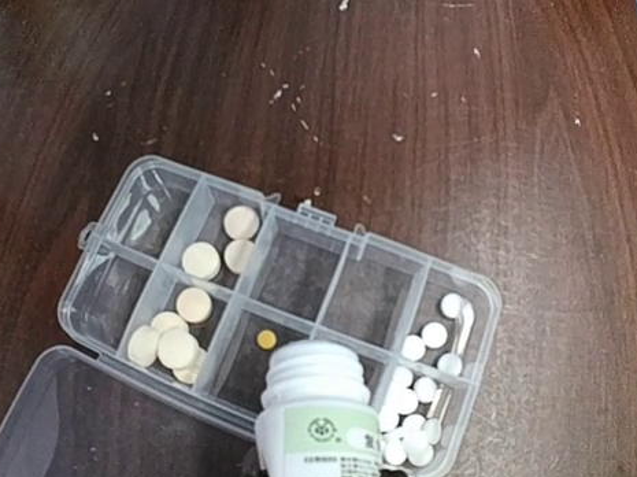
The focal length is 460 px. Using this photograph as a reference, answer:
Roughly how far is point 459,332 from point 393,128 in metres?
0.08

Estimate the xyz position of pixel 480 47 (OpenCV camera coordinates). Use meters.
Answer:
(0.074, -0.088, 0.191)

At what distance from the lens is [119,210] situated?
0.14 m

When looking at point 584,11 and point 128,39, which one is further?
point 584,11

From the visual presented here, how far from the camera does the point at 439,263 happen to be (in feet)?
0.46

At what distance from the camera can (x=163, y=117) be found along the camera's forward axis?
171mm

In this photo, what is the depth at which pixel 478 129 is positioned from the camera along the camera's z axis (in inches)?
6.86

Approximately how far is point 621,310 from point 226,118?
0.17 m

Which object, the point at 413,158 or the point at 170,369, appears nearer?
the point at 170,369

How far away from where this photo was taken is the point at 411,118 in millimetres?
174

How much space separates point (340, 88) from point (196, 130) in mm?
59

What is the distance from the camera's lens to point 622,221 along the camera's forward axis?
16.4 cm

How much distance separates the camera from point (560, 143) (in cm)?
17.5

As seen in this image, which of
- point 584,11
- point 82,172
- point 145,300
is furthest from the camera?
point 584,11

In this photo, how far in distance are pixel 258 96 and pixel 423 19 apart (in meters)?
0.09

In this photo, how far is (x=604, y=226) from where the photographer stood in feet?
0.53

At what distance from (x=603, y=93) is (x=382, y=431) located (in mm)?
184

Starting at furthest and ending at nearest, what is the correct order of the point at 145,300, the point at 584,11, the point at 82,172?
1. the point at 584,11
2. the point at 82,172
3. the point at 145,300

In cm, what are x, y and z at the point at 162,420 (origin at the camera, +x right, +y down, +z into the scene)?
(-4.9, 5.7, 13.2)

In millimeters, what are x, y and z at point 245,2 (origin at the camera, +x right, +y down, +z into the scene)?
(-34, -110, 195)

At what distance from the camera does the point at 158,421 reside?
0.13 m

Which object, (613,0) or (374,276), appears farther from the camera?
(613,0)

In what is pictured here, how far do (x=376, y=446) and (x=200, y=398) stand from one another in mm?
60
